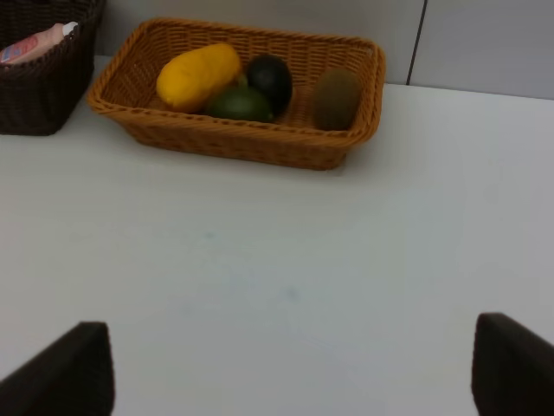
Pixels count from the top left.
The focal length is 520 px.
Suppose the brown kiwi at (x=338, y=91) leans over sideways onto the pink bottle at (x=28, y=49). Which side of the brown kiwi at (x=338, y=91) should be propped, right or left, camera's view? left
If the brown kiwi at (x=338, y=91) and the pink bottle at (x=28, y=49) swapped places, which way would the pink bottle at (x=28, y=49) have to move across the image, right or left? right
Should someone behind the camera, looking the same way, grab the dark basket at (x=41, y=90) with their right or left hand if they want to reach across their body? right
